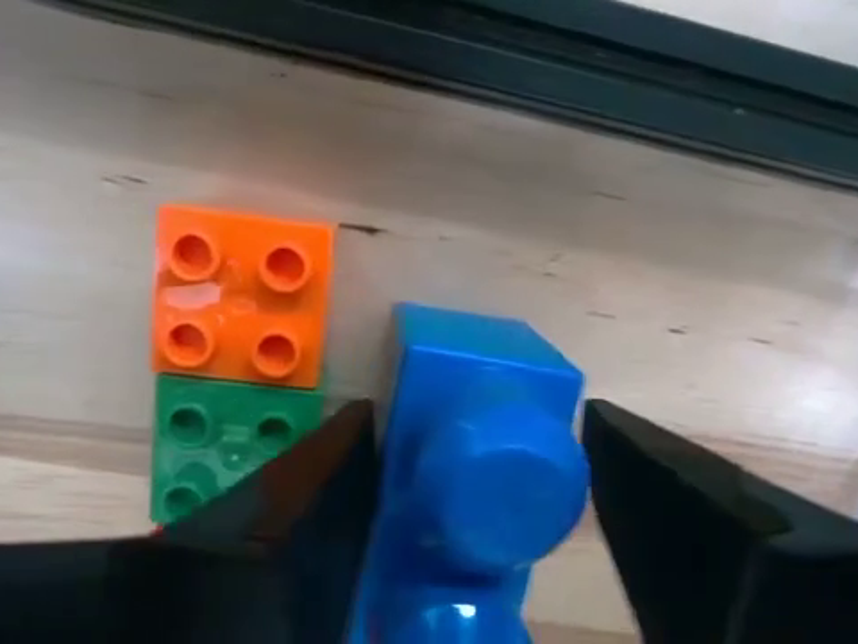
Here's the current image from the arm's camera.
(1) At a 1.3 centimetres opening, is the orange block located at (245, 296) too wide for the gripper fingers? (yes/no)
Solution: yes
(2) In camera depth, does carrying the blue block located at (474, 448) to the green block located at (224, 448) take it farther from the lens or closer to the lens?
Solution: farther
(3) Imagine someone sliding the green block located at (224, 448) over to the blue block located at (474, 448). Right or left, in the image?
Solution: right
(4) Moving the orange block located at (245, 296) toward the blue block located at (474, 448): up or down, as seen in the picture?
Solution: down
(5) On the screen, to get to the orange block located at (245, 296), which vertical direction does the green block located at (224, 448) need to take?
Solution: up
